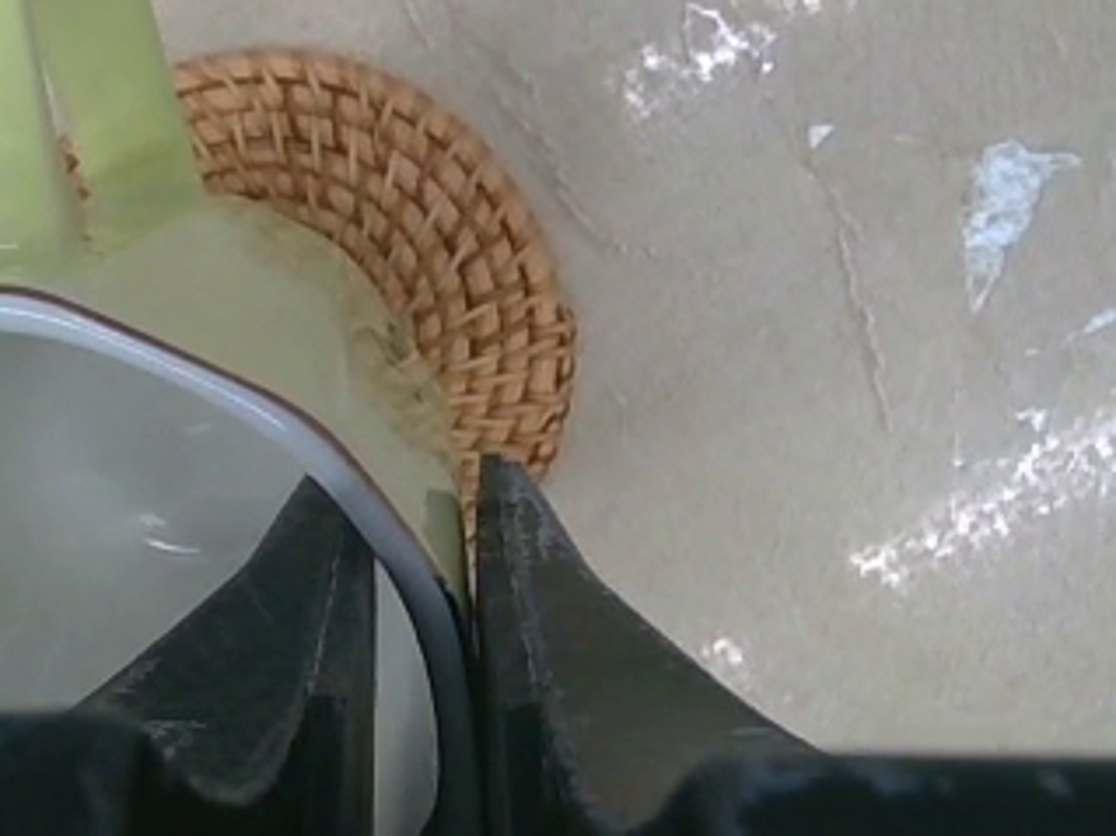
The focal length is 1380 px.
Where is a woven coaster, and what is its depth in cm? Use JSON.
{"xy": [320, 138], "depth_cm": 24.3}
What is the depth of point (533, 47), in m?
0.244
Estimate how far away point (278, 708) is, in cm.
8.1
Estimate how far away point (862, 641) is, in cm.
25.2
